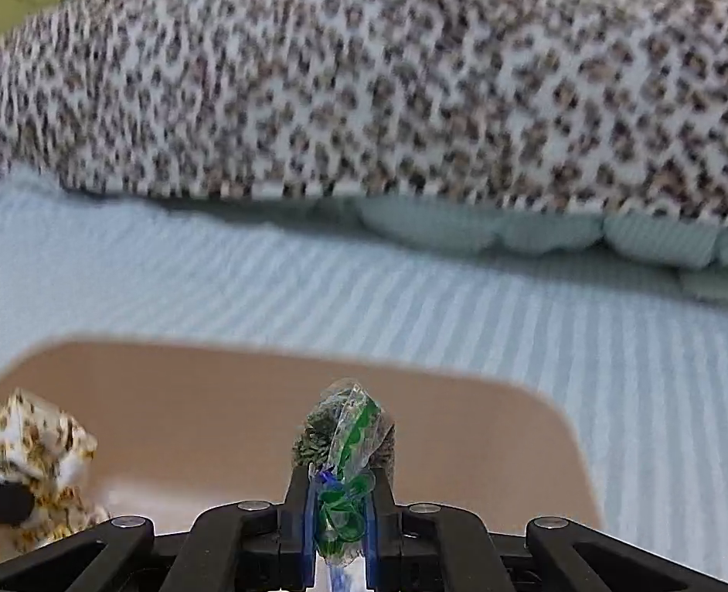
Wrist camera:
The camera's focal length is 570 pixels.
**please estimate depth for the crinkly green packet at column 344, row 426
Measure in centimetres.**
From the viewpoint of this photo, the crinkly green packet at column 344, row 426 is 12.1 centimetres away.

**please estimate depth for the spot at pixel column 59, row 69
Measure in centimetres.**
From the viewpoint of this photo, the spot at pixel column 59, row 69 is 71.2 centimetres away.

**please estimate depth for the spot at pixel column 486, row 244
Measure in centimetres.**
From the viewpoint of this photo, the spot at pixel column 486, row 244 is 66.8 centimetres away.

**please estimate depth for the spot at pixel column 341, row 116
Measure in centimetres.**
From the viewpoint of this photo, the spot at pixel column 341, row 116 is 61.3 centimetres away.

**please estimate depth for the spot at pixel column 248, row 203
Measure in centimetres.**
From the viewpoint of this photo, the spot at pixel column 248, row 203 is 70.1 centimetres away.

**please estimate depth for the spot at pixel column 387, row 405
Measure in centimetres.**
From the viewpoint of this photo, the spot at pixel column 387, row 405 is 29.2 centimetres away.

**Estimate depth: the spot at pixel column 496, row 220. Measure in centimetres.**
The spot at pixel column 496, row 220 is at a depth of 63.7 centimetres.

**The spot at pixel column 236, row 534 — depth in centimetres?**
The depth at the spot at pixel column 236, row 534 is 8.3 centimetres.

